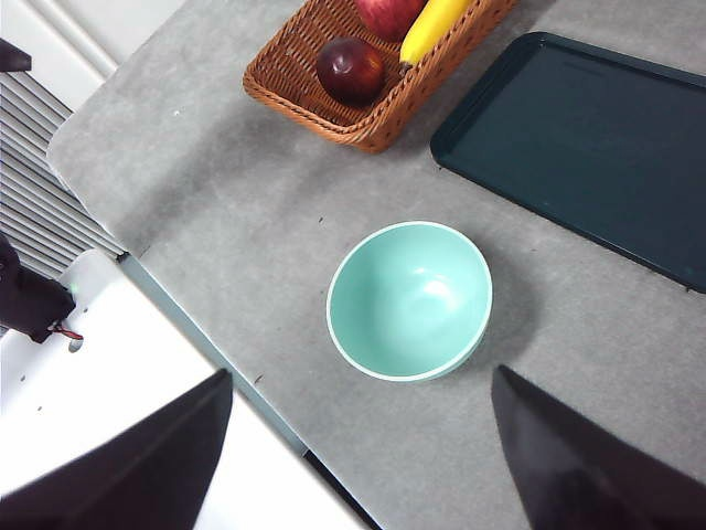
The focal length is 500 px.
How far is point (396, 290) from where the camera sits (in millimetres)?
404

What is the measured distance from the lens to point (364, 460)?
1.185ft

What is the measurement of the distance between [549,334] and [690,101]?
0.718ft

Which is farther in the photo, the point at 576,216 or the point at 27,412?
the point at 27,412

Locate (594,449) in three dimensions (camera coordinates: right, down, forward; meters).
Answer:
(0.038, 0.030, 0.082)

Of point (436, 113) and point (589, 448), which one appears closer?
point (589, 448)

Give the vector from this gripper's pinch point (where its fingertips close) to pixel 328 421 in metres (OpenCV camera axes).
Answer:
(-0.027, 0.092, 0.262)

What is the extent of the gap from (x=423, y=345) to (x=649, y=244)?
17.6 cm

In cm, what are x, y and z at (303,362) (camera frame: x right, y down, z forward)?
(-4.8, 8.3, 41.5)

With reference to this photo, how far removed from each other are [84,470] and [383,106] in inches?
15.30

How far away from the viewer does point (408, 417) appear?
36.5 cm

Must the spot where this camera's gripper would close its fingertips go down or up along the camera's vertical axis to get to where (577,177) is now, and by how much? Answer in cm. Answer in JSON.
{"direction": "up", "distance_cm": 9.8}

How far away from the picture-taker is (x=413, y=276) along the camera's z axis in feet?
1.316

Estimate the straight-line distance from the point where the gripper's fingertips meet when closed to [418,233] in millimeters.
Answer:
262

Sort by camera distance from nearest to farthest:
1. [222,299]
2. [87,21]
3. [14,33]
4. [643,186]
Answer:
[643,186] < [222,299] < [14,33] < [87,21]

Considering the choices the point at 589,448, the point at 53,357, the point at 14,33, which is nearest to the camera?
the point at 589,448

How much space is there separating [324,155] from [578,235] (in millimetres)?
259

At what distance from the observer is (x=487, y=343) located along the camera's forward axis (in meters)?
0.369

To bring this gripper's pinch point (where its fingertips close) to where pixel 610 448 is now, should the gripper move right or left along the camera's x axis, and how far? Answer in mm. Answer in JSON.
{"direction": "right", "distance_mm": 40}

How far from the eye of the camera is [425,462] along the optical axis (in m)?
0.347

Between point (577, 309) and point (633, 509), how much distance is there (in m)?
0.310

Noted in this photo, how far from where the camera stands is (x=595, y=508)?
0.078 meters

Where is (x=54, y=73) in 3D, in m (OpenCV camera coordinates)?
(-0.767, -0.475, 1.244)

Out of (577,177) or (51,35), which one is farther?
(51,35)

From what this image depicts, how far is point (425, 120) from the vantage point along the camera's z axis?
1.585 ft

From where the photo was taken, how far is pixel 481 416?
0.347 m

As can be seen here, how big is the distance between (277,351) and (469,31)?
0.336 metres
